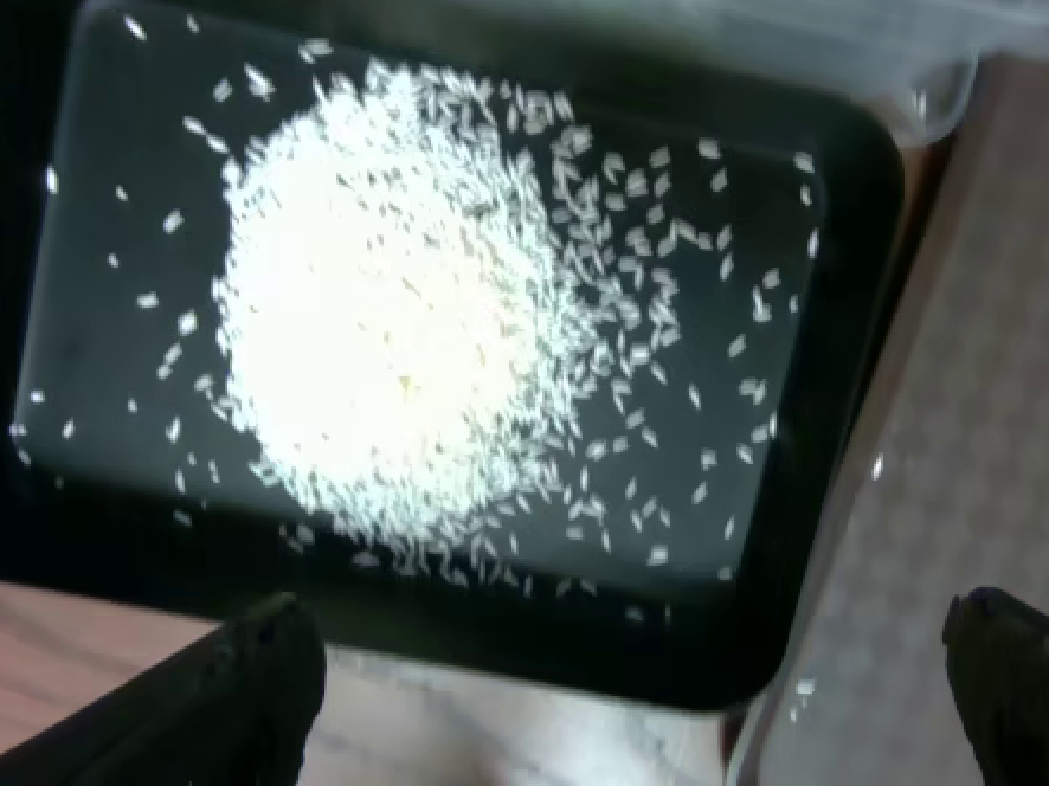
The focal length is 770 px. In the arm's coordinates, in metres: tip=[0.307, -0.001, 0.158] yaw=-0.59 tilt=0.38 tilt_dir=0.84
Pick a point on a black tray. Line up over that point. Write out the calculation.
Black tray: pixel (62, 524)
Where the gripper would land: (597, 420)
Gap right in the picture ≈ -0.178 m
Gap up in the picture ≈ -0.036 m
Picture right, in the arm's axes = (cos(yaw), sin(yaw)) = (cos(-0.59), sin(-0.59)) = (0.831, -0.556)
Picture up, in the arm's axes = (-sin(yaw), cos(yaw)) = (0.556, 0.831)
Move = gap right × picture right + gap up × picture up = -0.178 × (0.831, -0.556) + (-0.036) × (0.556, 0.831) = (-0.168, 0.069) m
New position = tip + move = (0.307, -0.001) + (-0.168, 0.069) = (0.139, 0.068) m
Distance to move = √((-0.168)² + 0.069²) = 0.182 m
Lined up before the move (within 0.02 m)? 0.182 ≥ 0.02, so no
